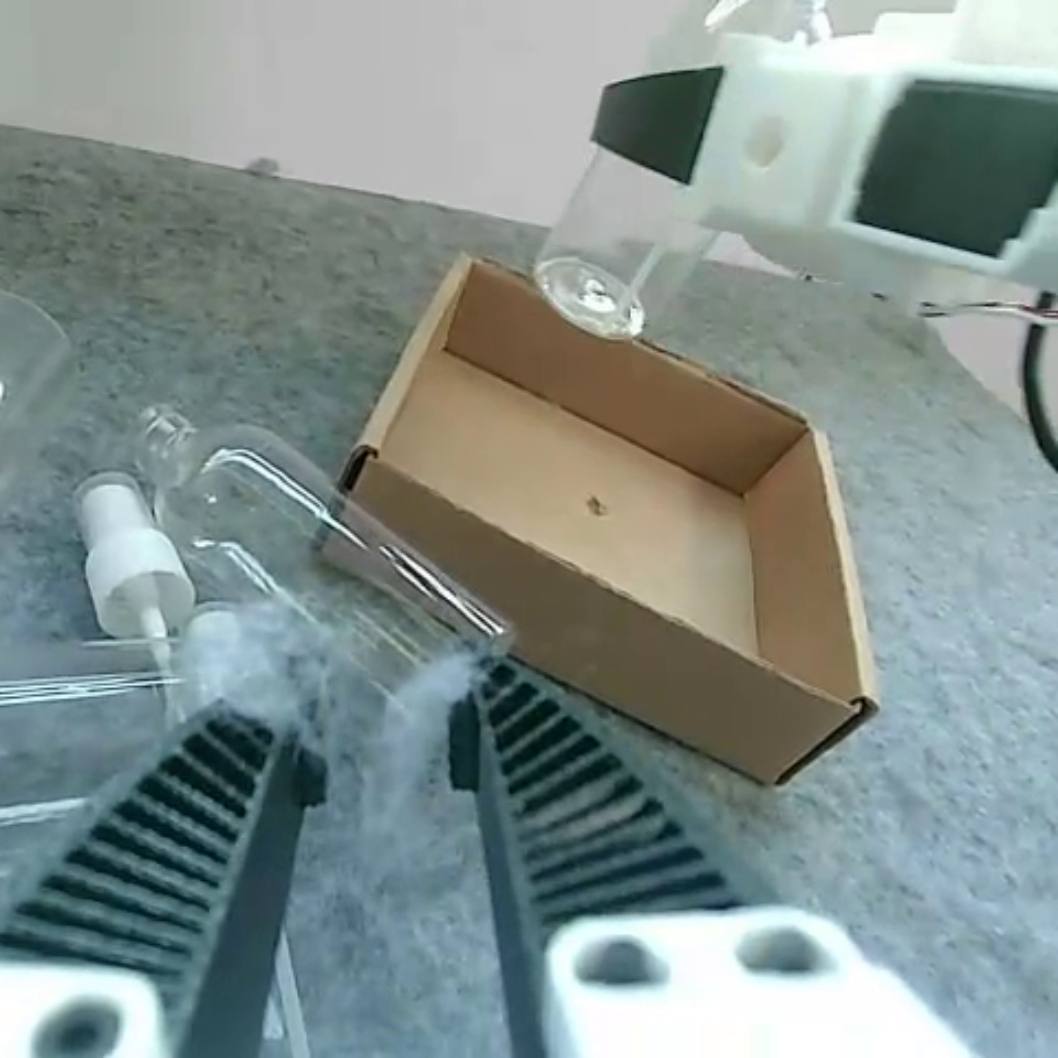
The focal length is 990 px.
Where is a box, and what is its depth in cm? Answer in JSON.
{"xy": [783, 497], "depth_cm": 37.6}
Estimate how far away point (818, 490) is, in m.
0.355
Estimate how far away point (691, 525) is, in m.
0.377
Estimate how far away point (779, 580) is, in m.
0.344
